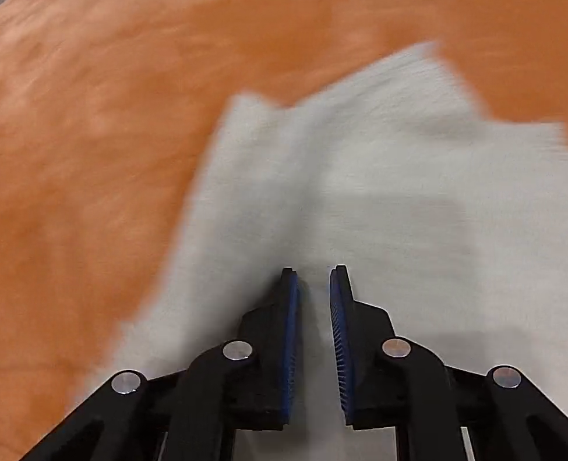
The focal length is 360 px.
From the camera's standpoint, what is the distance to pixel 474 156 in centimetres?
17.2

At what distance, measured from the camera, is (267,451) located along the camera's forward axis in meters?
0.115

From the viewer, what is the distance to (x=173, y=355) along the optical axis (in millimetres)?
123

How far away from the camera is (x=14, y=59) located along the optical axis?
0.607ft

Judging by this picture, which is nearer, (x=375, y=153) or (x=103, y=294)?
(x=103, y=294)

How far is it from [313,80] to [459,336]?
0.509ft

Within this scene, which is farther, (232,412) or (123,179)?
(123,179)

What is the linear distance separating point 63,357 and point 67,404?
20mm

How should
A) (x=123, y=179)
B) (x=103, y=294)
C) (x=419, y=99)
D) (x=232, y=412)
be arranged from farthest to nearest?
(x=419, y=99)
(x=123, y=179)
(x=103, y=294)
(x=232, y=412)

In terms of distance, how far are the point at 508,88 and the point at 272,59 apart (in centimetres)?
17.2

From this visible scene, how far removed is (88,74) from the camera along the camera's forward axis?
18.2 cm

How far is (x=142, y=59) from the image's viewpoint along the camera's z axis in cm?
19.0

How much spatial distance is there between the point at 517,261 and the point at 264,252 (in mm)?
121

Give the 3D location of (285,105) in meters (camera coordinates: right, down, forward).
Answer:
(0.000, -0.066, 0.183)

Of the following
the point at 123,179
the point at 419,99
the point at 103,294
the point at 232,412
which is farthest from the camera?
the point at 419,99

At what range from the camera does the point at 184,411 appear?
0.209ft

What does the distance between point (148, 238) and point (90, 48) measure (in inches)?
5.86

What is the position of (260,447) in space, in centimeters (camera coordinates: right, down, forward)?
(-1.0, 8.0, 11.5)

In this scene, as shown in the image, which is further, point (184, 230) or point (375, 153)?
point (375, 153)

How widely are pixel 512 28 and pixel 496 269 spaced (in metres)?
0.266

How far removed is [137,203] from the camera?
152mm

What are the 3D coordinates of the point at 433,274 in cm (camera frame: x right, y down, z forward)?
(6.5, 2.0, 14.8)

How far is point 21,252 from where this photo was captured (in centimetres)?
13.6
